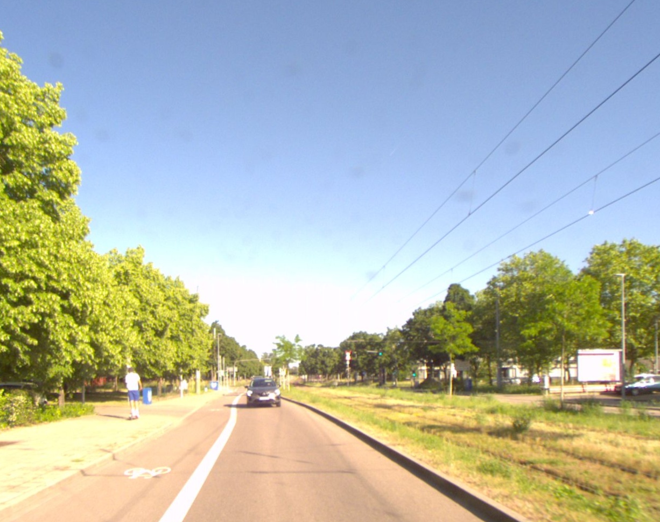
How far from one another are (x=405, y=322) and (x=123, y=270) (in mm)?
59252

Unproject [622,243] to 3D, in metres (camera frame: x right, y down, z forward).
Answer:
(26.41, -0.91, 51.15)

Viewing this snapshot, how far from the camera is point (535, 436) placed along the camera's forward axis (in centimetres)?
1212

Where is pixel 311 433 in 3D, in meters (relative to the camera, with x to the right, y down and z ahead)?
(-0.49, 4.47, 12.22)

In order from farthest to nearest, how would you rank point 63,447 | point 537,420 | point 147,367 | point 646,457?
point 147,367 > point 537,420 > point 63,447 > point 646,457

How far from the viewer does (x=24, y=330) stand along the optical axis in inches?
439

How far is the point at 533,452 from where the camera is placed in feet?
32.4

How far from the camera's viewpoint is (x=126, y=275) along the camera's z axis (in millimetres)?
27451

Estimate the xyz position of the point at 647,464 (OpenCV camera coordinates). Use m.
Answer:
(5.19, 3.38, 8.31)

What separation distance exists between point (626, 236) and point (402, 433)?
4628 centimetres

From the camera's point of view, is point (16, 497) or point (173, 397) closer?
point (16, 497)

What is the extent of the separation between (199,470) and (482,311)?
5528cm

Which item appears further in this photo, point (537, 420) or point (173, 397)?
point (173, 397)

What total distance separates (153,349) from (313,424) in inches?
644

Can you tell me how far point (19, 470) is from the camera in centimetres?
725

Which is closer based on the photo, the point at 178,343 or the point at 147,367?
the point at 147,367

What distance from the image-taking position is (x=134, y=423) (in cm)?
1579

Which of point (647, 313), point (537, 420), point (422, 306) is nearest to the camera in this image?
point (537, 420)

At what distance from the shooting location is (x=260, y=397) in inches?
957

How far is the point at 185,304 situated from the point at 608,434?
3108 centimetres

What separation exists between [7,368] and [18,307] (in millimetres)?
2137

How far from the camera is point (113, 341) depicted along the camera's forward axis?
16647mm

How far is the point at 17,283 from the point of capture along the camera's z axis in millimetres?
12064
